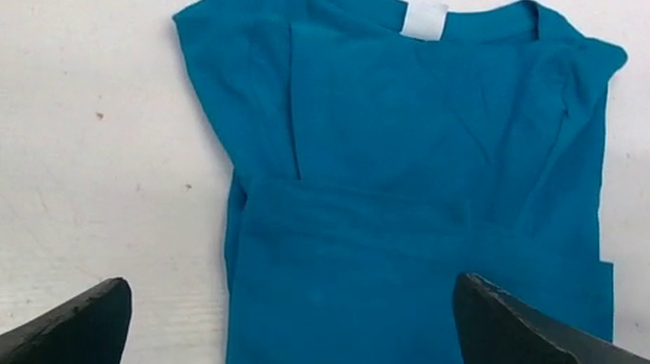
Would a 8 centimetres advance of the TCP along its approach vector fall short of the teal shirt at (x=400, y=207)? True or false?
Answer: True
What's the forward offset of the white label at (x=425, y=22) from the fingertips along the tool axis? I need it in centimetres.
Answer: 23.2 centimetres.
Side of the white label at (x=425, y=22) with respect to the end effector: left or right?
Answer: Hmm, right.
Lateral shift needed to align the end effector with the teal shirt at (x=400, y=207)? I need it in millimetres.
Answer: Close to 50 millimetres right.
